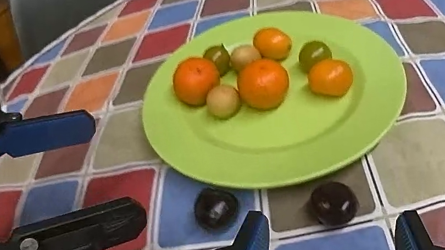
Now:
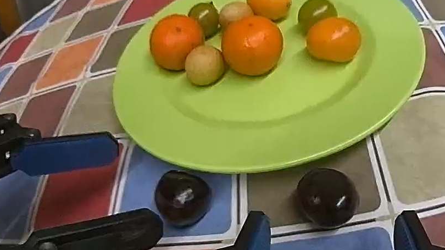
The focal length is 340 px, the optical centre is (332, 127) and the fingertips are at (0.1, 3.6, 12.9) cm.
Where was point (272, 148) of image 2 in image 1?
[286, 167]
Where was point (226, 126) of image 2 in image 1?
[246, 151]
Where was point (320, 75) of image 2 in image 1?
[320, 107]
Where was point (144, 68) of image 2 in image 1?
[168, 103]
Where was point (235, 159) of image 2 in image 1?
[256, 177]
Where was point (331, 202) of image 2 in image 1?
[338, 207]
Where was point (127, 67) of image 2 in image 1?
[152, 103]
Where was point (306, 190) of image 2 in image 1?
[317, 199]
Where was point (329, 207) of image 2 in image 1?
[336, 211]
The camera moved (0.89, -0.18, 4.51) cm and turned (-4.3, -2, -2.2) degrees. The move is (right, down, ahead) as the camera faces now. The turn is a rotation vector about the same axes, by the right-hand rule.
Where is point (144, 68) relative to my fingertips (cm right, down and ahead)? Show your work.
Same point in image 1: (168, 103)
Lens distortion: too large to triangulate
Depth ≈ 21.0 cm
Right of the camera ≈ -13.2 cm
Down from the camera ≈ -4.1 cm
Offset = (right, down, depth) - fingertips = (-13.2, -4.1, 21.0) - (0.1, 3.6, 12.9) = (-13.3, -7.7, 8.1) cm
Between the fingers? no
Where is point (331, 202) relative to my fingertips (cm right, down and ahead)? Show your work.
Same point in image 1: (338, 207)
Lens distortion: small
Corrected for the turn = (338, 207) rotated by (4.3, 2, 2.2) degrees = (347, 181)
Shift in y = 181 - 202 = -21 px
Pixels from centre = 181 - 127 = 54 px
Depth = (focal length * move down - pixels from centre * move ahead) / shift = (340 * (-0.18) - 54 * 4.51) / (-21) = (-61.2 - 243.54) / (-21) = -304.74 / (-21) = 14.5 cm
Right of the camera = (x - centre x) * depth / focal length = (331 - 332) * 14.5 / 340 = 0.0 cm
Down from the camera = (y - centre y) * depth / focal length = (202 - 127) * 14.5 / 340 = 3.2 cm
Offset = (right, down, depth) - fingertips = (0.0, 3.2, 14.5) - (0.1, 3.6, 12.9) = (-0.1, -0.4, 1.6) cm
Between the fingers? no
